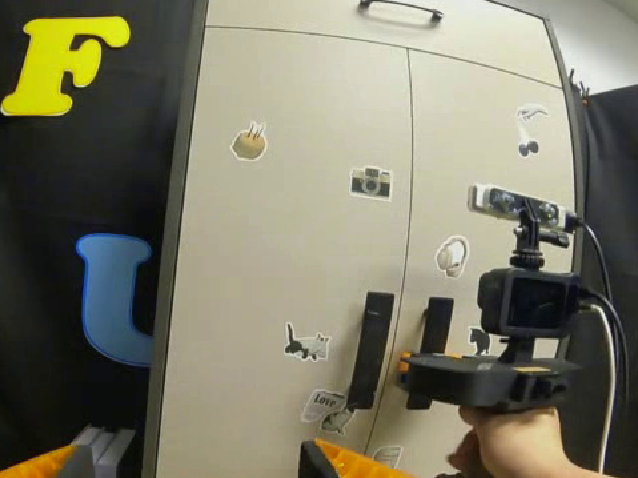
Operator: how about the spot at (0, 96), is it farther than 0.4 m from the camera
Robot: yep
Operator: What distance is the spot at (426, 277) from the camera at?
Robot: ~0.504 m
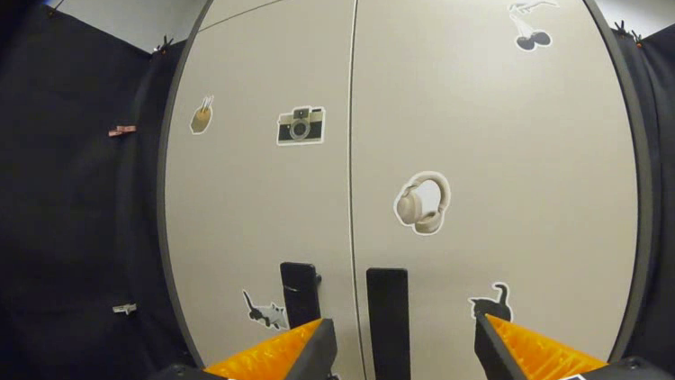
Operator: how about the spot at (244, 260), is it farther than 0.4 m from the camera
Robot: nope
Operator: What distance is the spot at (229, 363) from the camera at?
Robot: ~0.095 m
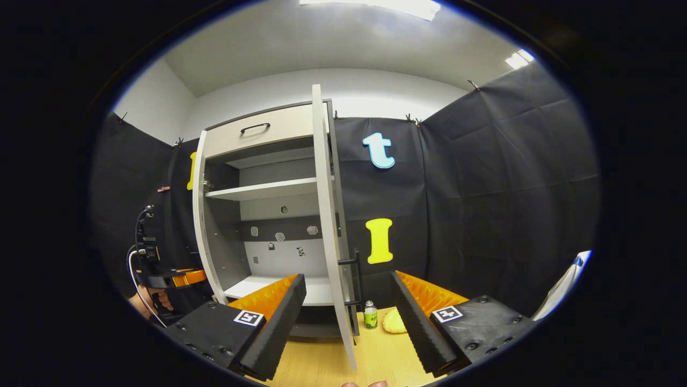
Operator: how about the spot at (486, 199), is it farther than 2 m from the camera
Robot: nope
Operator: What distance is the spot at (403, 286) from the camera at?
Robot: ~0.110 m
